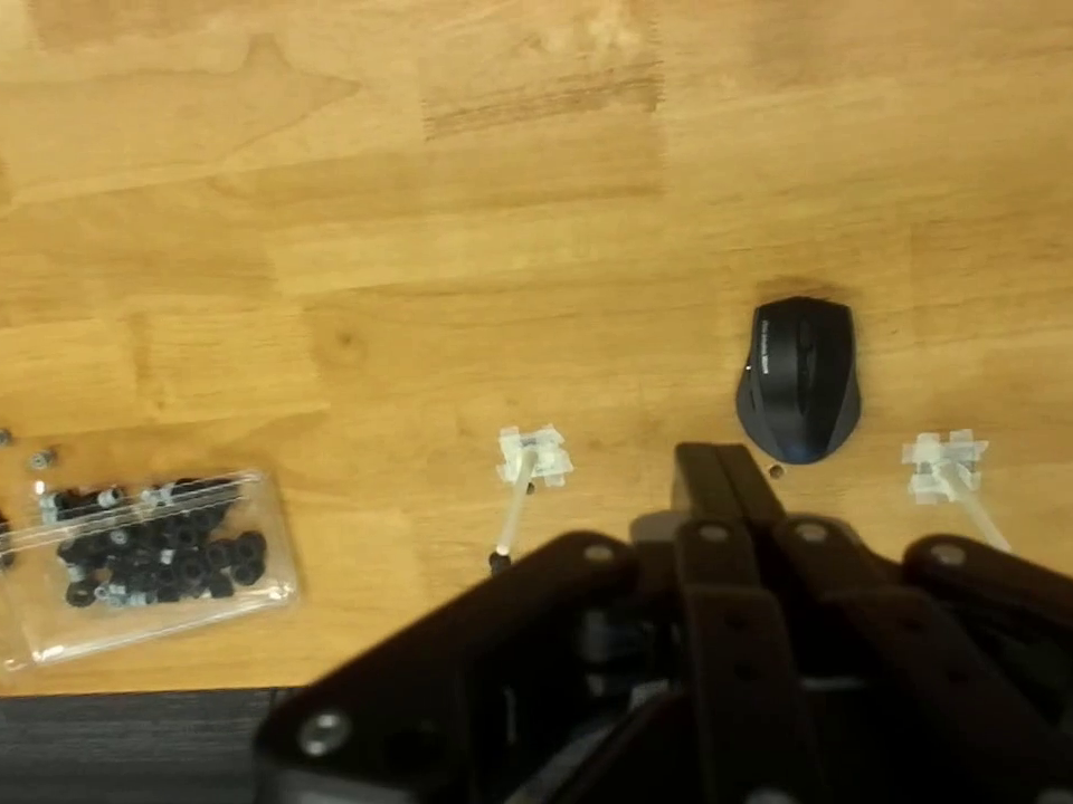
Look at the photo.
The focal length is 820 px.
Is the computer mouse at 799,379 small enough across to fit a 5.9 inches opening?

yes

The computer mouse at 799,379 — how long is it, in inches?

around 4.1 inches

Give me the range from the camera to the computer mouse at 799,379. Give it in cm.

around 48.3 centimetres

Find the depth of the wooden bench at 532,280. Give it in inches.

around 19.5 inches

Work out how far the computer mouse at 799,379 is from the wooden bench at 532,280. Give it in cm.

around 16.9 centimetres

